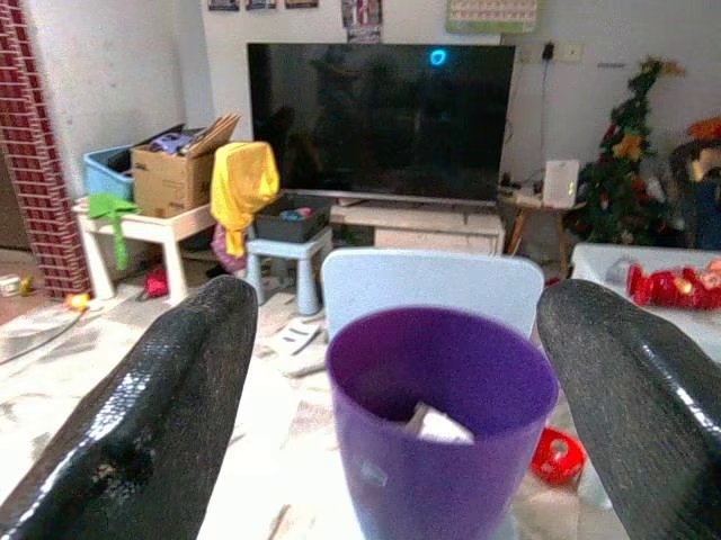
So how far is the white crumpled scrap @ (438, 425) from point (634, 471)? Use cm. 65.0
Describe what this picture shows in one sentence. Two dark gripper fingers frame a purple container with something white inside, in a cluttered living room with a large switched-off TV, a cardboard box on a small white table, and a decorated Christmas tree.
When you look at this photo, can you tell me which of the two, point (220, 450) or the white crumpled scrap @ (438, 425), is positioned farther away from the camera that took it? white crumpled scrap @ (438, 425)
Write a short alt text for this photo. Purple container between gripper fingers in a living room
